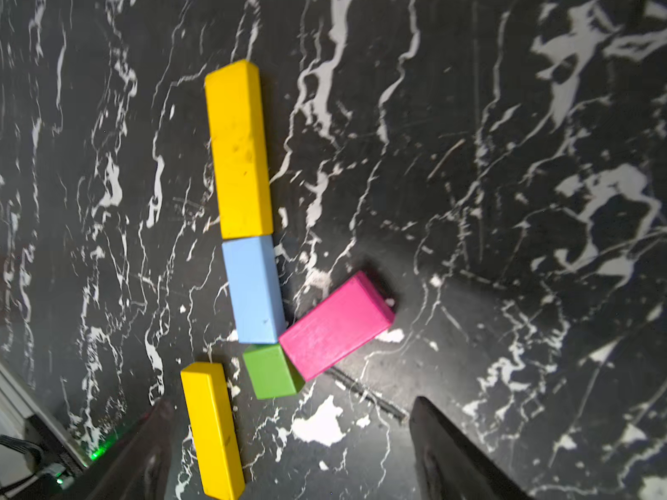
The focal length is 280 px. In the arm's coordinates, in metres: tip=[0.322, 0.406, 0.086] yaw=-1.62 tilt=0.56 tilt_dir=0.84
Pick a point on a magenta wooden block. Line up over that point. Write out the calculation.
Magenta wooden block: pixel (336, 324)
Going straight down, the gripper lands at: (344, 344)
Error right in the image ≈ -0.004 m
Error up in the image ≈ 0.009 m
Image right, in the arm's axes = (cos(yaw), sin(yaw)) = (cos(-1.62), sin(-1.62)) = (-0.049, -0.999)
Image up, in the arm's axes = (-sin(yaw), cos(yaw)) = (0.999, -0.049)
Move = error right × image right + error up × image up = -0.004 × (-0.049, -0.999) + 0.009 × (0.999, -0.049) = (0.009, 0.004) m
Target = tip + move = (0.322, 0.406) + (0.009, 0.004) = (0.331, 0.410) m
Distance to move = √(0.009² + 0.004²) = 0.010 m
Lined up already (within 0.02 m)? 0.010 < 0.02, so yes
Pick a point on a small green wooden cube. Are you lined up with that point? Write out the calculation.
Small green wooden cube: pixel (270, 371)
Going straight down, the gripper lands at: (344, 344)
Error right in the image ≈ -0.045 m
Error up in the image ≈ -0.025 m
Image right, in the arm's axes = (cos(yaw), sin(yaw)) = (cos(-1.62), sin(-1.62)) = (-0.049, -0.999)
Image up, in the arm's axes = (-sin(yaw), cos(yaw)) = (0.999, -0.049)
Move = error right × image right + error up × image up = -0.045 × (-0.049, -0.999) + (-0.025) × (0.999, -0.049) = (-0.023, 0.046) m
Target = tip + move = (0.322, 0.406) + (-0.023, 0.046) = (0.299, 0.452) m
Distance to move = √((-0.023)² + 0.046²) = 0.051 m
Lined up (within 0.02 m)? 0.051 ≥ 0.02, so no
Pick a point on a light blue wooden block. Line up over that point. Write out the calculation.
Light blue wooden block: pixel (253, 291)
Going straight down, the gripper lands at: (344, 344)
Error right in the image ≈ -0.055 m
Error up in the image ≈ 0.019 m
Image right, in the arm's axes = (cos(yaw), sin(yaw)) = (cos(-1.62), sin(-1.62)) = (-0.049, -0.999)
Image up, in the arm's axes = (-sin(yaw), cos(yaw)) = (0.999, -0.049)
Move = error right × image right + error up × image up = -0.055 × (-0.049, -0.999) + 0.019 × (0.999, -0.049) = (0.022, 0.054) m
Target = tip + move = (0.322, 0.406) + (0.022, 0.054) = (0.344, 0.460) m
Distance to move = √(0.022² + 0.054²) = 0.058 m
Lined up already (within 0.02 m)? 0.058 ≥ 0.02, so no
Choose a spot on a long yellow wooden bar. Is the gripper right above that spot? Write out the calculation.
Long yellow wooden bar: pixel (237, 147)
Going straight down, the gripper lands at: (344, 344)
Error right in the image ≈ -0.063 m
Error up in the image ≈ 0.097 m
Image right, in the arm's axes = (cos(yaw), sin(yaw)) = (cos(-1.62), sin(-1.62)) = (-0.049, -0.999)
Image up, in the arm's axes = (-sin(yaw), cos(yaw)) = (0.999, -0.049)
Move = error right × image right + error up × image up = -0.063 × (-0.049, -0.999) + 0.097 × (0.999, -0.049) = (0.100, 0.058) m
Target = tip + move = (0.322, 0.406) + (0.100, 0.058) = (0.422, 0.464) m
Distance to move = √(0.100² + 0.058²) = 0.116 m
Lined up (within 0.02 m)? 0.116 ≥ 0.02, so no
